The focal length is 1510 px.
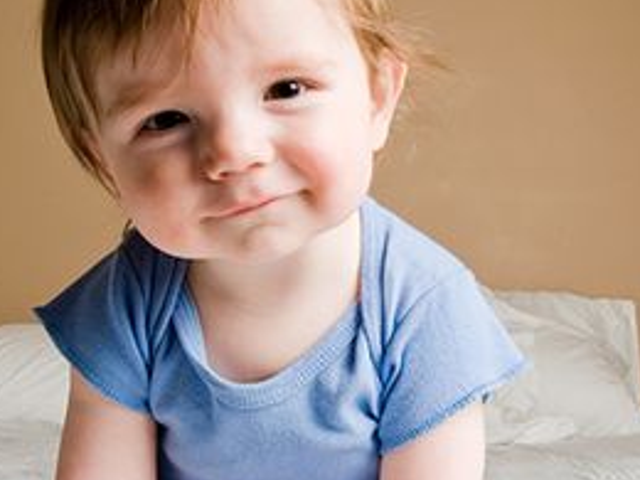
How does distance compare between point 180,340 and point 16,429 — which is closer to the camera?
point 180,340

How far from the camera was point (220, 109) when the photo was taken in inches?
35.5

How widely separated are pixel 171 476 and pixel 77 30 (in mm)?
321

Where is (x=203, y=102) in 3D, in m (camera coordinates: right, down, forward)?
(-0.07, -0.08, 0.91)

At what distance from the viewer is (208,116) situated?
911 millimetres

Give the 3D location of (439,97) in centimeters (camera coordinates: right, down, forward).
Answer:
(25, -29, 309)

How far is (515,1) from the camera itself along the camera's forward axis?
3.32 metres

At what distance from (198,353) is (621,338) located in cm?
225

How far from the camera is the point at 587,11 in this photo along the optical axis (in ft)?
10.9

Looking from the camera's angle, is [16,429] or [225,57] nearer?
[225,57]

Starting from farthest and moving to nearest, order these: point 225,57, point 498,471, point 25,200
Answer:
point 25,200, point 498,471, point 225,57

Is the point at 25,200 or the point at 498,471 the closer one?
the point at 498,471

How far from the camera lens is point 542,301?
3.12 metres

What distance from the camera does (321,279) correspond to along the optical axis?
1.04 metres

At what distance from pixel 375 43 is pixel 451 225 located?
2.30 metres

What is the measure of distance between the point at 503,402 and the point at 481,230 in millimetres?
639

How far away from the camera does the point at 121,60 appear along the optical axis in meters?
0.92

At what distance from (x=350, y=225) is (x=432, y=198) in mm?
2230

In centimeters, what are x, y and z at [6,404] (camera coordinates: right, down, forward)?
(-56, 30, 274)

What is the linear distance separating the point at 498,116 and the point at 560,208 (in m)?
0.24

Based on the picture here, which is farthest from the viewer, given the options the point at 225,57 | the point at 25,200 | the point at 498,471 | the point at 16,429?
the point at 25,200

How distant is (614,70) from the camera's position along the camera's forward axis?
3.34 meters

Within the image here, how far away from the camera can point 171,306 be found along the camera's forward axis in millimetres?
1042
